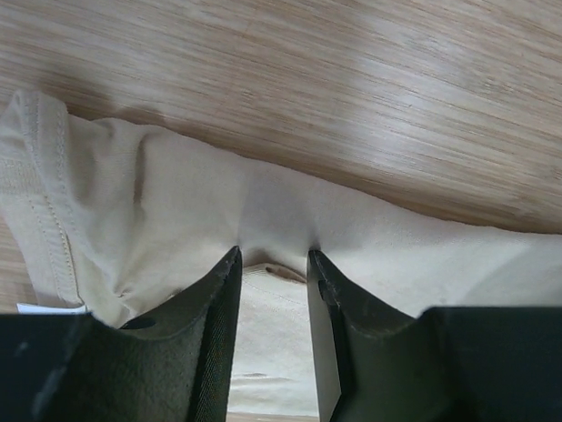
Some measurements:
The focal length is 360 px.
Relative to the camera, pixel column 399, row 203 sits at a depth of 15.8 cm.
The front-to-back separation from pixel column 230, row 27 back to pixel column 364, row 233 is 3.6 cm.
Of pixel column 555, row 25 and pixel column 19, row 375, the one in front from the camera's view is pixel column 19, row 375.
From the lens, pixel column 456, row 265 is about 16.2 cm away.
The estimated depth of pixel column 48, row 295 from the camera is 18.4 cm.
